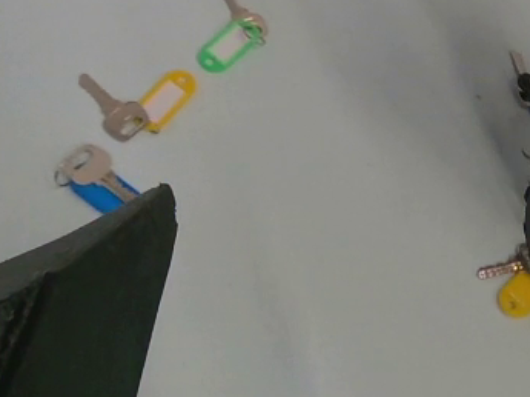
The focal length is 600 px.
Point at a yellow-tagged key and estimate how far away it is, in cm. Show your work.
Pixel: (172, 91)
Edge pixels: (149, 116), (190, 74)
Span in pixels = √((190 − 149)² + (116 − 74)²) = 59 px
Real span ≈ 3.8 cm
Depth = focal length × real span ÷ span in pixels = 600 × 3.8 ÷ 59 = 38.6 cm
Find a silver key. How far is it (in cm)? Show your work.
Pixel: (125, 117)
Edge pixels: (81, 75), (136, 131)
Span in pixels = √((136 − 81)² + (131 − 75)²) = 78 px
Real span ≈ 5.0 cm
Depth = focal length × real span ÷ span in pixels = 600 × 5.0 ÷ 78 = 38.5 cm
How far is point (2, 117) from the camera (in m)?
0.343
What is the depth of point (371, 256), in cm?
36.9
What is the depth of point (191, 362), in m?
0.315
